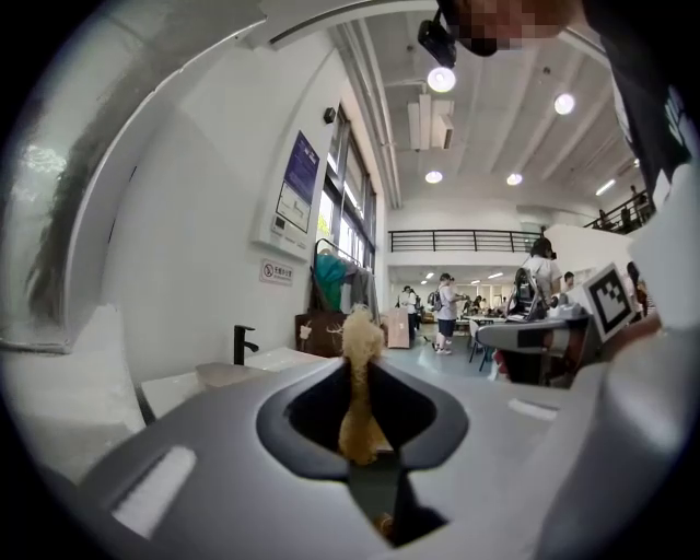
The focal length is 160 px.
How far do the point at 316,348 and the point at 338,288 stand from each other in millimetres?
476

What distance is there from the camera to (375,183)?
15.321 feet

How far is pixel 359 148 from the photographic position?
3357 mm

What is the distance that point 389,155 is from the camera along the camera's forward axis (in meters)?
3.75

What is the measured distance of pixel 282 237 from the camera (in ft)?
2.76

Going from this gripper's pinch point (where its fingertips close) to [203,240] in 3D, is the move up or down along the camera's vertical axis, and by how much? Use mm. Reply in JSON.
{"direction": "up", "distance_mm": 197}

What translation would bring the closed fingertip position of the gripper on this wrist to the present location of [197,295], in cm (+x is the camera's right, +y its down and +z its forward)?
(-55.7, 0.7, 35.4)

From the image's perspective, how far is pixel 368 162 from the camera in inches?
150.93

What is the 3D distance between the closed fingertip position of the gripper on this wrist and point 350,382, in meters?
0.02

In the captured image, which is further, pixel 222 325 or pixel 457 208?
pixel 457 208

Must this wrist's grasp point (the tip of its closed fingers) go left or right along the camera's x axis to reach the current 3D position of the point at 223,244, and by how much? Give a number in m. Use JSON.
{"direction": "left", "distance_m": 0.523}

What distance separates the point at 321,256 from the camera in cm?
125.0

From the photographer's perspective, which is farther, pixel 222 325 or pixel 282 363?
pixel 282 363

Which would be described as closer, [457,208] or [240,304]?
[240,304]

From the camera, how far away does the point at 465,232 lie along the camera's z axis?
4970 mm

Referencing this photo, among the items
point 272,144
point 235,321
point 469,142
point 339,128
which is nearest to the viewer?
point 235,321

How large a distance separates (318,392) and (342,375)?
2.5cm

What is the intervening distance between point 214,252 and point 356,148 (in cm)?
416.7

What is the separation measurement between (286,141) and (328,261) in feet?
2.83

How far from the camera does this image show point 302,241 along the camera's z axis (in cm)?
101.8

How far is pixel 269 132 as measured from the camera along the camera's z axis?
0.70m

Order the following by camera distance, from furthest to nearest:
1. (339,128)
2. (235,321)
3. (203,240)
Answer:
1. (339,128)
2. (235,321)
3. (203,240)

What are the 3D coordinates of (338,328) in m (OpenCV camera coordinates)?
(-0.074, 0.294, 0.950)

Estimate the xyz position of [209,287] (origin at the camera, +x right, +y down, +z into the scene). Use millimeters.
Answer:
(-534, 31, 511)

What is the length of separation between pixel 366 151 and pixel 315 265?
3849 millimetres

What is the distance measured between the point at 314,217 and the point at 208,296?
868 millimetres

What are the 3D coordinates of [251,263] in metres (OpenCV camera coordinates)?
(-0.470, -0.075, 0.705)
